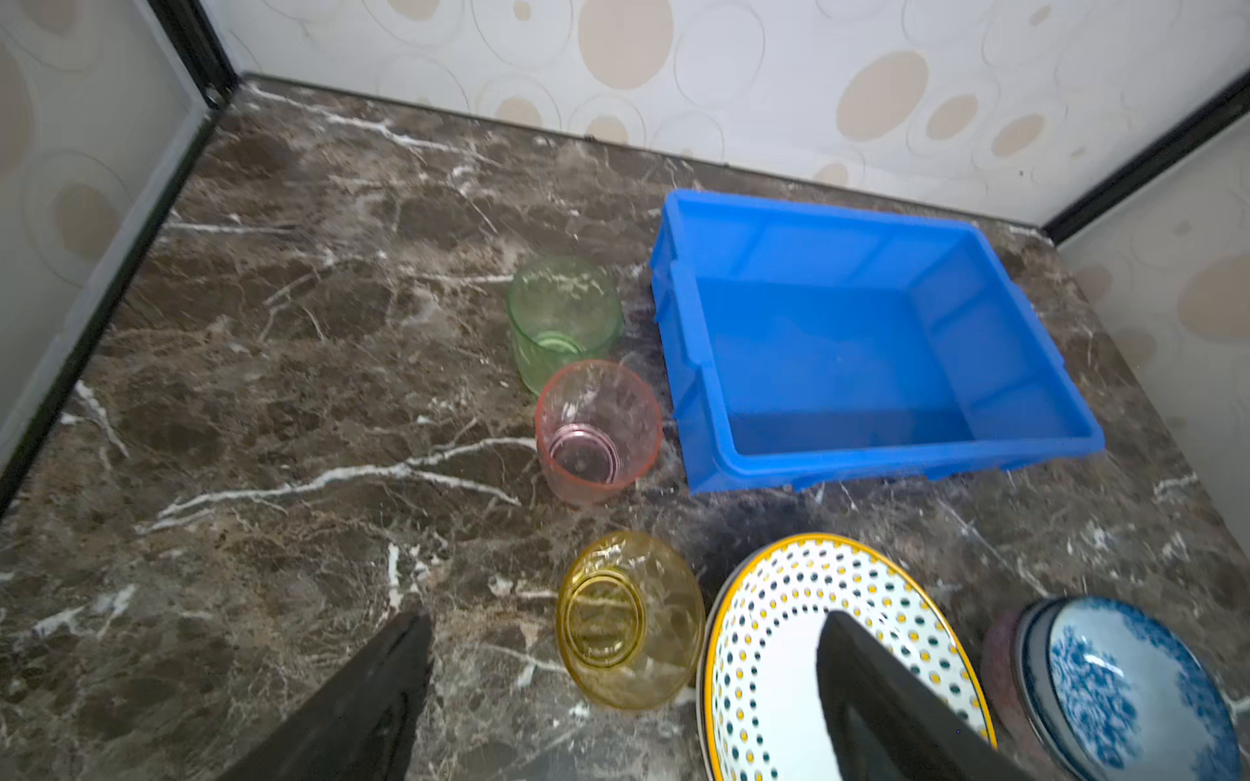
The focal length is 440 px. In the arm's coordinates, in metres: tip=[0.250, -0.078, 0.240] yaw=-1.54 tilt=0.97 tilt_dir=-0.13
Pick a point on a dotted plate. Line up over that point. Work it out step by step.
Dotted plate: pixel (809, 576)
Where the gripper would land: (535, 640)
Gap right in the image ≈ 0.201 m
Gap up in the image ≈ 0.038 m
Image right, in the arm's axes = (cos(yaw), sin(yaw)) = (cos(-1.54), sin(-1.54)) = (0.031, -1.000)
Image up, in the arm's axes = (-sin(yaw), cos(yaw)) = (1.000, 0.031)
Move = gap right × image right + gap up × image up = 0.201 × (0.031, -1.000) + 0.038 × (1.000, 0.031) = (0.044, -0.200) m
Target = tip + move = (0.250, -0.078) + (0.044, -0.200) = (0.294, -0.278) m
Length of the move = √(0.044² + (-0.200)²) = 0.205 m
Lined up to begin with (within 0.02 m)? 0.205 ≥ 0.02, so no
